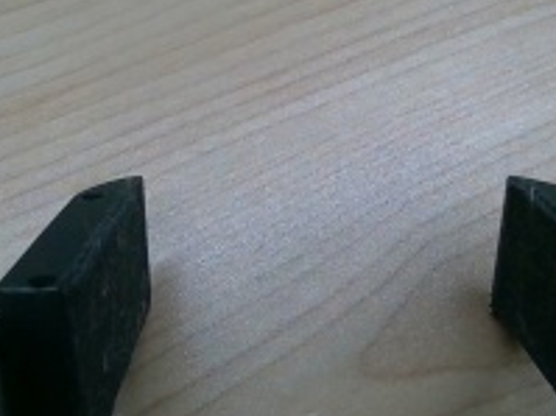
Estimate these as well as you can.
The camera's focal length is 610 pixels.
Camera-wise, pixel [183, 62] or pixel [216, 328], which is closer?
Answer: Pixel [216, 328].
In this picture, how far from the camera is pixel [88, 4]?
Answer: Around 14.2cm.
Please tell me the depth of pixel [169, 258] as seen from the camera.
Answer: Around 11.3cm.
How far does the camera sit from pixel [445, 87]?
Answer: Around 13.2cm.
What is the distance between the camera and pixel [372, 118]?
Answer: Around 12.8cm.
